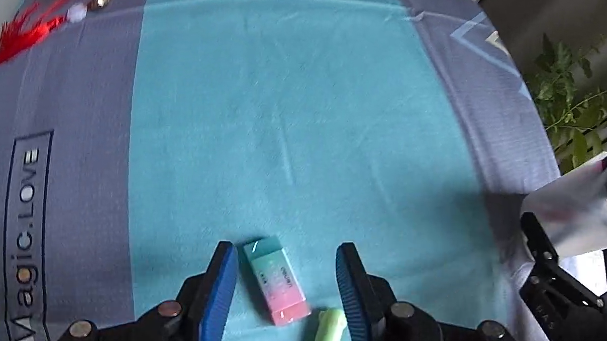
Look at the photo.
Query: From the camera's point of view, which is nearer: the blue-grey tablecloth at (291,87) or the pastel green-and-pink eraser?
Result: The pastel green-and-pink eraser.
Query: How wide is the pastel green-and-pink eraser from the gripper's point of view?
Result: 2.0 centimetres.
